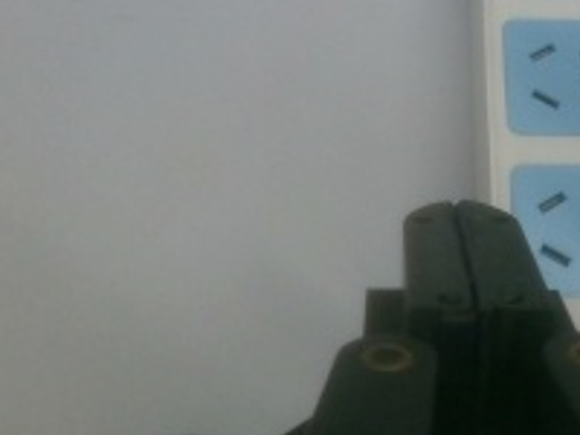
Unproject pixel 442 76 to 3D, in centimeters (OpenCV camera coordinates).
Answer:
(4.8, -4.5, 19.5)

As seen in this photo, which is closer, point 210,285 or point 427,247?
point 427,247

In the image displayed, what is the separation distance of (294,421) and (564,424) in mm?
124

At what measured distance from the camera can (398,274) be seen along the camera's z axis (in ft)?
0.600

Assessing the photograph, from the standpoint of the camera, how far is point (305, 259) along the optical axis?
7.39 inches

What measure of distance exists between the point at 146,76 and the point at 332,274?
86mm

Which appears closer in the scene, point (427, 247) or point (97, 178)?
point (427, 247)

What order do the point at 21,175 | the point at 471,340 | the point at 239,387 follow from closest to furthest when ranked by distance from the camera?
the point at 471,340
the point at 239,387
the point at 21,175

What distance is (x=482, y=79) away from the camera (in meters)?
0.168

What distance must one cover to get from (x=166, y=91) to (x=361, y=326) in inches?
3.72

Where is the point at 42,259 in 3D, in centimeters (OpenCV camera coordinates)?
(-7.1, 1.2, 19.8)

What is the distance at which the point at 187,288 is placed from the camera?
7.50 inches

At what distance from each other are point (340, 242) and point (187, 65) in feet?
0.246

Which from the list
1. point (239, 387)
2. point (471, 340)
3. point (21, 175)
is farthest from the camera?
point (21, 175)

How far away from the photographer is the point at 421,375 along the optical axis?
0.068 metres

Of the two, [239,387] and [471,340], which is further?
[239,387]

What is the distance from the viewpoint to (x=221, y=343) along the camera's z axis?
0.186 m

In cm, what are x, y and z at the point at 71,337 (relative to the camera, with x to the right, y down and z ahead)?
(-6.1, 3.4, 19.2)

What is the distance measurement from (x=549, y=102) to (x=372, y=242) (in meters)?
0.064

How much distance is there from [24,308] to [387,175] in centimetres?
11.1

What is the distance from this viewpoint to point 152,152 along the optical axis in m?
0.201

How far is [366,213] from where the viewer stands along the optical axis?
188 mm

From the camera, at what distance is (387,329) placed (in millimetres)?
83
